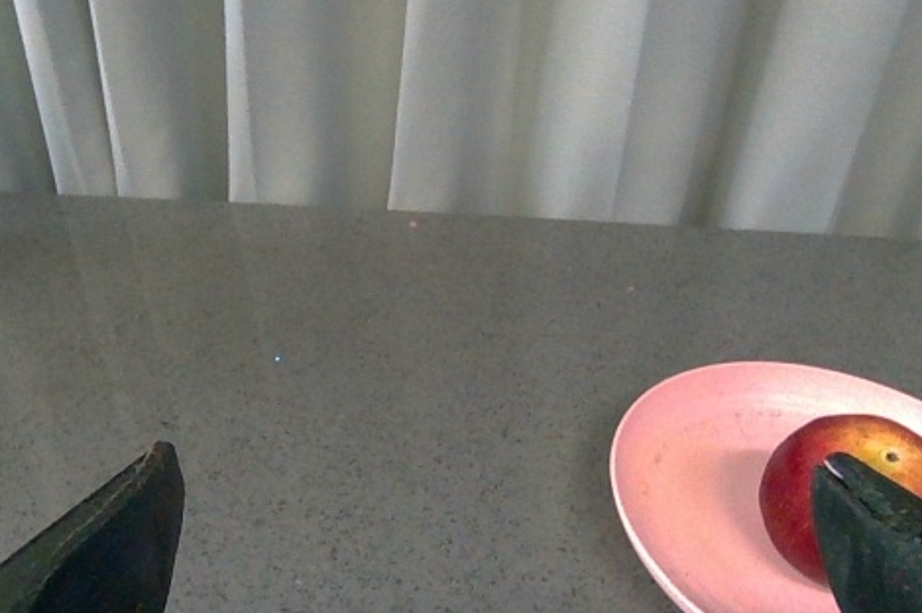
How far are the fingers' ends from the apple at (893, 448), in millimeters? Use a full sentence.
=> The gap between the jaw tips and the apple at (893, 448) is about 326 mm.
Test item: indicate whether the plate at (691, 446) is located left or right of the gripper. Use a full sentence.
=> For alignment with the plate at (691, 446), the direction of travel is right.
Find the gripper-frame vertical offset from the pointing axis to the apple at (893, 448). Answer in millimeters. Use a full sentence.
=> The gripper's vertical error to the apple at (893, 448), expressed in its own frame, is 160 mm down.
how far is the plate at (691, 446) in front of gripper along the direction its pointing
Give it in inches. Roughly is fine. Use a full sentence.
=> Counting only the direction the gripper points, the plate at (691, 446) is ahead of the jaw tips by 11 in.
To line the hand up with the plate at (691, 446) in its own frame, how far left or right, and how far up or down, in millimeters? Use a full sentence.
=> The in-plane displacement from the gripper axis to the plate at (691, 446) amounts to 149 mm right and 224 mm down.
